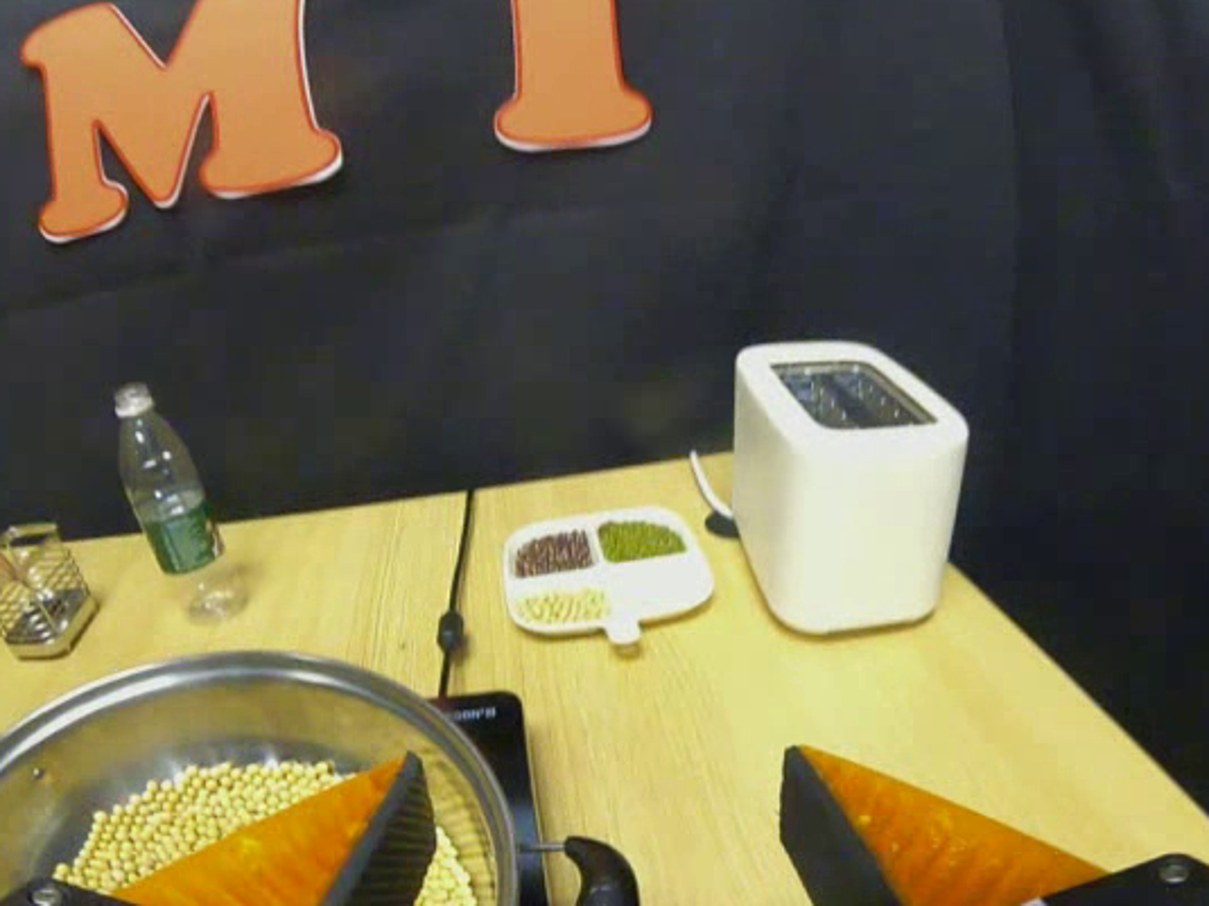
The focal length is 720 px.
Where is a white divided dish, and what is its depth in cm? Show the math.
Location: (581, 590)
Edge pixels: (504, 596), (705, 563)
Size in pixels = sqrt((705 - 504)**2 + (596 - 563)**2) = 204 px
Real size ~ 15.9 cm
Distance from the camera = focal length * real size / size in pixels = 720 * 15.9 / 204 = 56.1 cm
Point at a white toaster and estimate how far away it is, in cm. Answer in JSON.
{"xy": [844, 432], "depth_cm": 41.3}
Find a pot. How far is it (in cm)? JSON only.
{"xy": [240, 703], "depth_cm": 30.3}
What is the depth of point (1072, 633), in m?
0.763
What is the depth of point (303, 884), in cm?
8.6
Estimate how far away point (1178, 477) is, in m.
0.606
